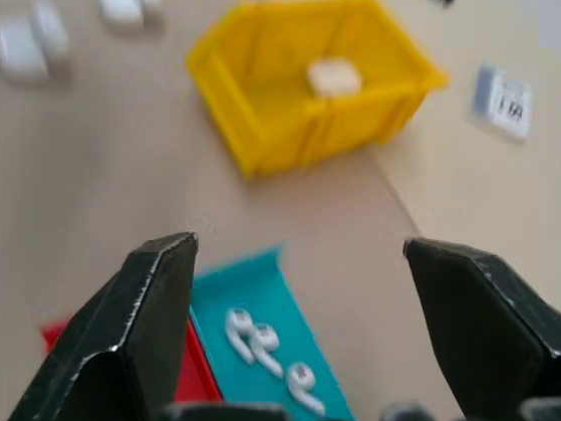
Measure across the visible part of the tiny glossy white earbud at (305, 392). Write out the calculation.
True size: about 2.8 cm
Opposite edges: (295, 363), (311, 410)
Size in pixels = sqrt((311 - 295)^2 + (410 - 363)^2) = 50 px
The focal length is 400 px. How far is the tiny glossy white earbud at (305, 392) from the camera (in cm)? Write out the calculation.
Depth = focal length * true size / size in pixels = 400 * 2.8 / 50 = 22.4 cm
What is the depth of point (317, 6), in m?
0.31
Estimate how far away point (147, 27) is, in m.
0.36
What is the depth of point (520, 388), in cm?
6.1
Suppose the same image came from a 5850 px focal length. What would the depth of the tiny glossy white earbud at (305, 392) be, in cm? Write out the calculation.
Depth = focal length * true size / size in pixels = 5850 * 2.8 / 50 = 327.6 cm
